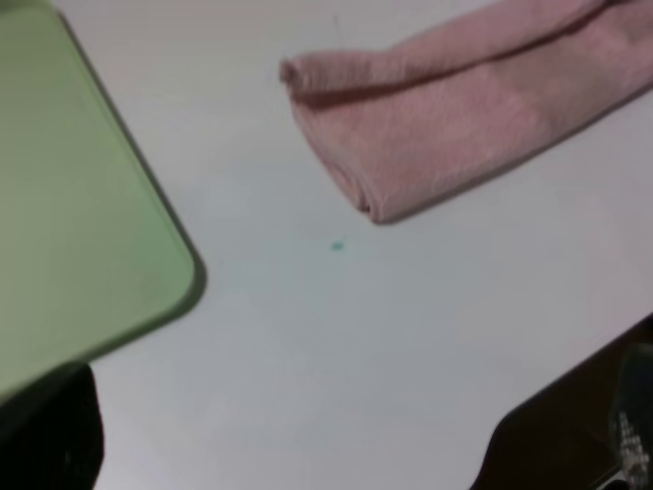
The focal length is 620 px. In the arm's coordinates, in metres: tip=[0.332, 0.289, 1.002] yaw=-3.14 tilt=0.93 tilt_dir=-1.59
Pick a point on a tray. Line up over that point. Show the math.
Tray: at (71, 204)
Where the gripper would land: below the picture
Error right in the picture: about -0.184 m
Error up in the picture: about 0.223 m
Picture right, in the arm's axes = (cos(yaw), sin(yaw)) = (cos(-3.14), sin(-3.14)) = (-1.000, -0.002)
Picture up, in the arm's axes = (-sin(yaw), cos(yaw)) = (0.002, -1.000)
Move = error right * picture right + error up * picture up = -0.184 * (-1.000, -0.002) + 0.223 * (0.002, -1.000) = (0.184, -0.223) m
Goal = tip + move = (0.332, 0.289) + (0.184, -0.223) = (0.516, 0.066) m
Length of the move = sqrt(0.184^2 + (-0.223)^2) = 0.289 m
Lined up before moving (within 0.02 m)? 0.289 >= 0.02, so no
